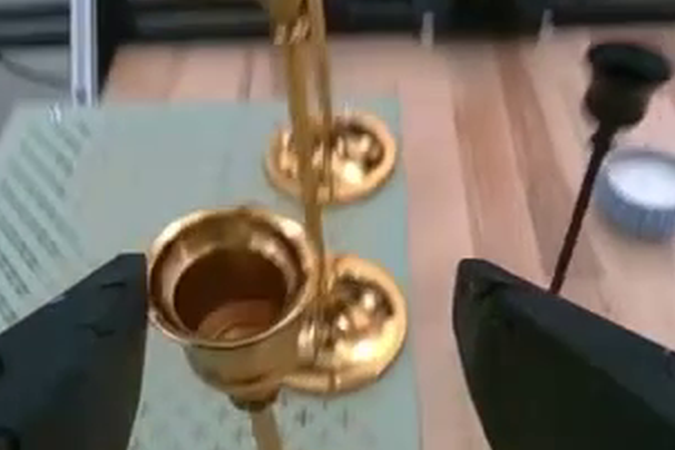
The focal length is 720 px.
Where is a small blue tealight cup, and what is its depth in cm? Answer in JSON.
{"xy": [647, 183], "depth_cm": 48.5}
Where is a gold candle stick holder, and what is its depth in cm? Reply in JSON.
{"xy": [346, 346], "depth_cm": 28.4}
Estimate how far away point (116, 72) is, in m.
0.716
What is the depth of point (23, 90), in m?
2.144
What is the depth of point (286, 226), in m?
0.133
